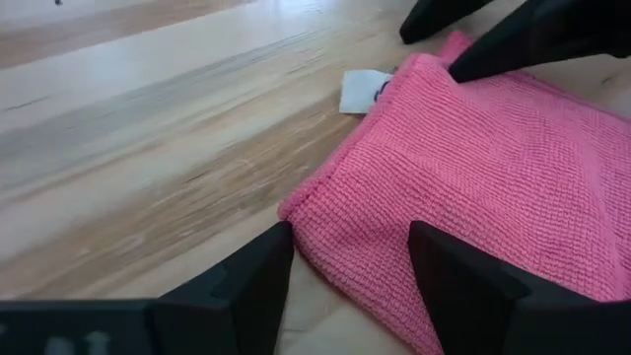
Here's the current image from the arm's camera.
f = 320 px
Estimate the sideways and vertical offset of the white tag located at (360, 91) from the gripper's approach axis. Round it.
0.01 meters right, then 0.04 meters up
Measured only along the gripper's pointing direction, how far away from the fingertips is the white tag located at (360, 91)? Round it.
about 0.06 meters
